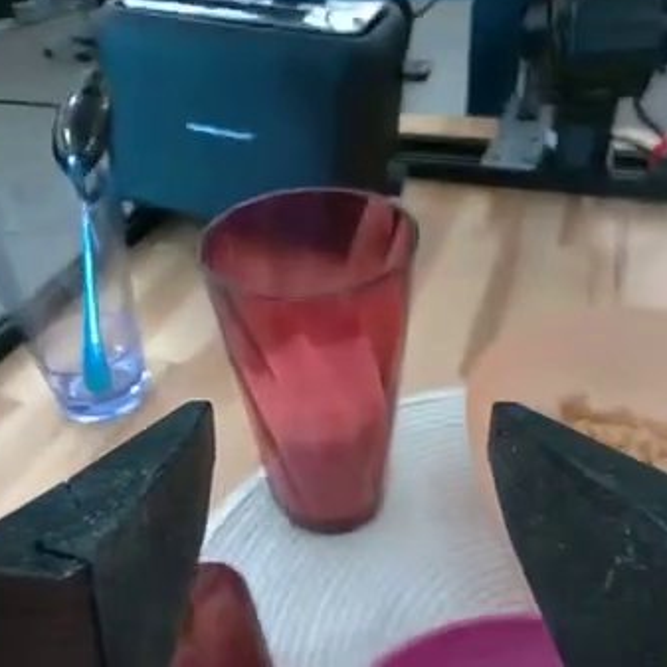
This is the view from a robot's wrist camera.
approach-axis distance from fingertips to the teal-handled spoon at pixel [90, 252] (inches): 10
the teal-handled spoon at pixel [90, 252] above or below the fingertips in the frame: above
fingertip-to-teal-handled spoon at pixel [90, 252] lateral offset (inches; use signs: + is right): -5
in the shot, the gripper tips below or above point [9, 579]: above
